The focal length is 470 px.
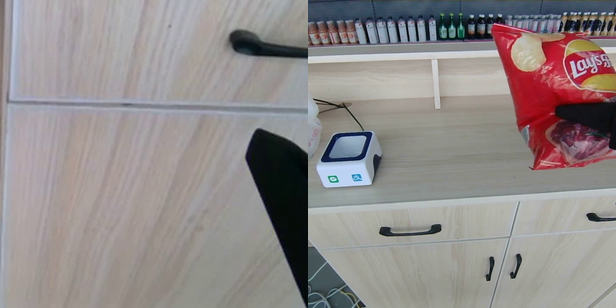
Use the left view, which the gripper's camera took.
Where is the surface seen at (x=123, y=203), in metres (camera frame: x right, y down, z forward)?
(-0.030, 0.047, 0.464)

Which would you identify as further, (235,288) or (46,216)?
(235,288)

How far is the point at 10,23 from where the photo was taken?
1.033 feet

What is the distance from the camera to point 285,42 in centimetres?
37.4

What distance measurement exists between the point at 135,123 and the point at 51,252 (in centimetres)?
19.2

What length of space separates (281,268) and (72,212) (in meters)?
0.265

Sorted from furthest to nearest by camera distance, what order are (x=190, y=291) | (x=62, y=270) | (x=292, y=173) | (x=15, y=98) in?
(x=190, y=291)
(x=62, y=270)
(x=15, y=98)
(x=292, y=173)

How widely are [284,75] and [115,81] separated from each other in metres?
0.127

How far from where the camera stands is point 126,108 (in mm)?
384

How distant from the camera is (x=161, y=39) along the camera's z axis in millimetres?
347

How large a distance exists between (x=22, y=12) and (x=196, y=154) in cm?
19.7

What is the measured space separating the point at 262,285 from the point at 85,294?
0.685 ft

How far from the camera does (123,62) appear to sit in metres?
0.353

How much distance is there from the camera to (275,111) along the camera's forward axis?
419 mm

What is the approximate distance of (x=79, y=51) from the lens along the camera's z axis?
0.338m

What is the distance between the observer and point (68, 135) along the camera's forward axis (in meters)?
0.391

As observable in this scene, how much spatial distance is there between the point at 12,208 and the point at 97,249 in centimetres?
11.2

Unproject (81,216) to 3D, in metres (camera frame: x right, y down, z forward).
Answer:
(-0.070, 0.061, 0.467)

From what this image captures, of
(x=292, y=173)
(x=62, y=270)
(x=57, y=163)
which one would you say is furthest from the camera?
(x=62, y=270)

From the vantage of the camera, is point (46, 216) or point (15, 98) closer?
point (15, 98)

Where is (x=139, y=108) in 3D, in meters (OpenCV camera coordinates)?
(-0.013, -0.035, 0.386)

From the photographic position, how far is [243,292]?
62.2 cm

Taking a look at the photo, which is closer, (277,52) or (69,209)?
(277,52)
